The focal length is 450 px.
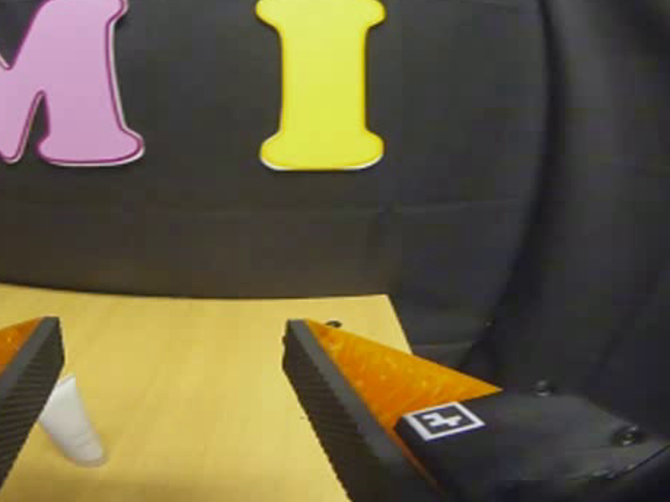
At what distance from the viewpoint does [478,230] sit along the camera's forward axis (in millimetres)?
735

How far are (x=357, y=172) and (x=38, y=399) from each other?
1.875ft

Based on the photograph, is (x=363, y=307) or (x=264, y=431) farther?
(x=363, y=307)

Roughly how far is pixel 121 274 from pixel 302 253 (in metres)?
0.290

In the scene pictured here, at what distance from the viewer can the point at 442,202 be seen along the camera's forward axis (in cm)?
69.0

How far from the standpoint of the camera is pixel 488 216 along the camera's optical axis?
726 mm

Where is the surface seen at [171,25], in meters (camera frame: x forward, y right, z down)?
(0.469, -0.193, -0.329)

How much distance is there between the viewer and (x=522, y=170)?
2.297 ft

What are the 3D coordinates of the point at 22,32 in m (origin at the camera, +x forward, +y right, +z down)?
(0.414, -0.405, -0.336)

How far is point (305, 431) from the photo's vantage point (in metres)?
0.459

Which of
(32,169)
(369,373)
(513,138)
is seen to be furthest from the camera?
(513,138)

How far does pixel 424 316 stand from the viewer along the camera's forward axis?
31.81 inches

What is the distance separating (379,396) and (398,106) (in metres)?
0.559

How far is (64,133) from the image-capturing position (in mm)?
505

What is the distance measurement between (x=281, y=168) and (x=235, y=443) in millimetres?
412

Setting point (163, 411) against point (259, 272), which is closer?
point (163, 411)

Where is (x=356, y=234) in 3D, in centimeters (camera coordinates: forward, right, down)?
(68.8, 3.3, -2.7)

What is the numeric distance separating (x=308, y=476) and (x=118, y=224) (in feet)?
1.602

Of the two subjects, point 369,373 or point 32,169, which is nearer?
point 369,373

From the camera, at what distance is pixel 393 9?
523 millimetres

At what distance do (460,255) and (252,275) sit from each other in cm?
36.4

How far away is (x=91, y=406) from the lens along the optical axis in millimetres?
431

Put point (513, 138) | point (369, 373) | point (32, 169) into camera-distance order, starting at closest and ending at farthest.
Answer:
point (369, 373) < point (32, 169) < point (513, 138)
